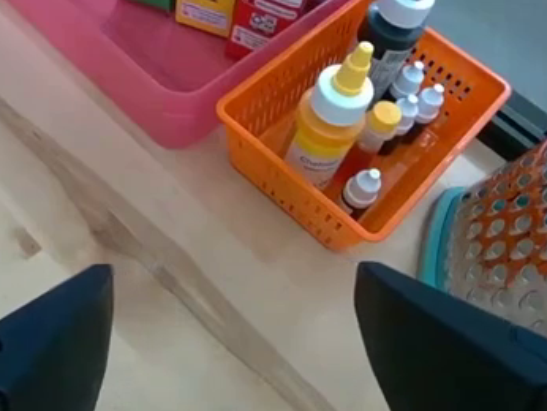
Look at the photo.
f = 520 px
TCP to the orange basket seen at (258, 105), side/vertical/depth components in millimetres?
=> Right: 25 millimeters; up: 3 millimeters; forward: 216 millimeters
